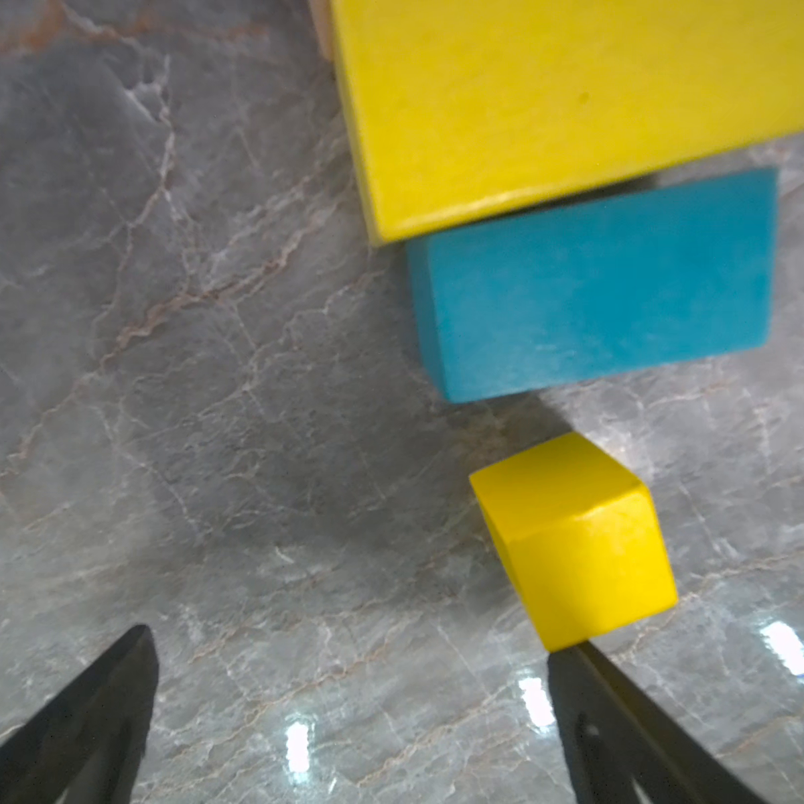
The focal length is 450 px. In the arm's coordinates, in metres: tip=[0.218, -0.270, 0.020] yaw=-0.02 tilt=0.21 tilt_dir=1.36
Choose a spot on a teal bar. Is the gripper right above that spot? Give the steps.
Teal bar: pixel (598, 286)
Where the gripper would land: (345, 609)
Gap right in the image ≈ 0.036 m
Gap up in the image ≈ 0.072 m
Image right, in the arm's axes = (cos(yaw), sin(yaw)) = (cos(-0.02), sin(-0.02)) = (1.000, -0.020)
Image up, in the arm's axes = (-sin(yaw), cos(yaw)) = (0.020, 1.000)
Move = gap right × image right + gap up × image up = 0.036 × (1.000, -0.020) + 0.072 × (0.020, 1.000) = (0.037, 0.071) m
Goal = tip + move = (0.218, -0.270) + (0.037, 0.071) = (0.255, -0.199) m
Length of the move = √(0.037² + 0.071²) = 0.080 m
Lined up (within 0.02 m)? 0.080 ≥ 0.02, so no
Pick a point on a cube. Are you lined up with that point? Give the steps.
Cube: pixel (577, 543)
Where the gripper would land: (345, 609)
Gap right in the image ≈ 0.038 m
Gap up in the image ≈ 0.032 m
Image right, in the arm's axes = (cos(yaw), sin(yaw)) = (cos(-0.02), sin(-0.02)) = (1.000, -0.020)
Image up, in the arm's axes = (-sin(yaw), cos(yaw)) = (0.020, 1.000)
Move = gap right × image right + gap up × image up = 0.038 × (1.000, -0.020) + 0.032 × (0.020, 1.000) = (0.039, 0.031) m
Goal = tip + move = (0.218, -0.270) + (0.039, 0.031) = (0.257, -0.239) m
Length of the move = √(0.039² + 0.031²) = 0.050 m
Lined up (within 0.02 m)? 0.050 ≥ 0.02, so no
